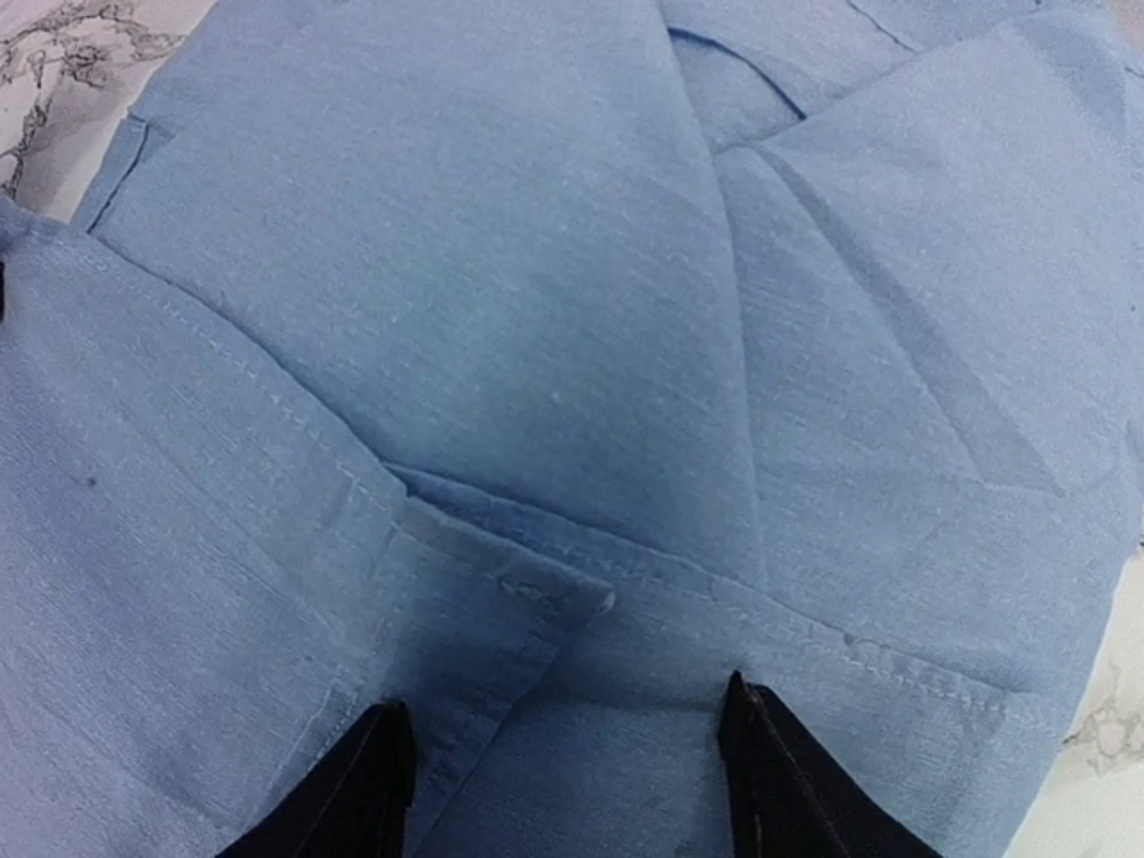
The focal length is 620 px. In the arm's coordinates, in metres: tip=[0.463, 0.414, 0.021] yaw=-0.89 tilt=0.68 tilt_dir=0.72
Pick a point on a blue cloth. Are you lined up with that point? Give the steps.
Blue cloth: pixel (522, 379)
Going straight down, the gripper lands at: (564, 736)
Offset right in the image ≈ -0.006 m
Offset up in the image ≈ 0.060 m
Image right, in the arm's axes = (cos(yaw), sin(yaw)) = (cos(-0.89), sin(-0.89)) = (0.629, -0.777)
Image up, in the arm's axes = (-sin(yaw), cos(yaw)) = (0.777, 0.629)
Move = offset right × image right + offset up × image up = -0.006 × (0.629, -0.777) + 0.060 × (0.777, 0.629) = (0.043, 0.042) m
Target = tip + move = (0.463, 0.414) + (0.043, 0.042) = (0.506, 0.456) m
Distance to move = √(0.043² + 0.042²) = 0.060 m
Lined up (within 0.02 m)? 0.060 ≥ 0.02, so no
